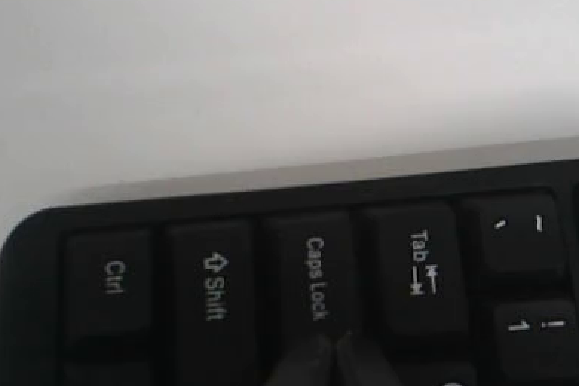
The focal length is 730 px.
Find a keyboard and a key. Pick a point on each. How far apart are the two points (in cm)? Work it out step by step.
Keyboard: at (551, 306), depth ≈ 13.1 cm
Key: at (419, 273), depth ≈ 13.4 cm
Difference in the image plane ≈ 2.4 cm
Depth difference = 13.4 − 13.1 = 0.3 cm
Distance = √(difference in the image plane² + depth difference²) = √(2.4² + 0.3²) = 2.4 cm
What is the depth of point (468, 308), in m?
0.132
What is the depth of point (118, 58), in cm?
16.7
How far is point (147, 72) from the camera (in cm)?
16.6
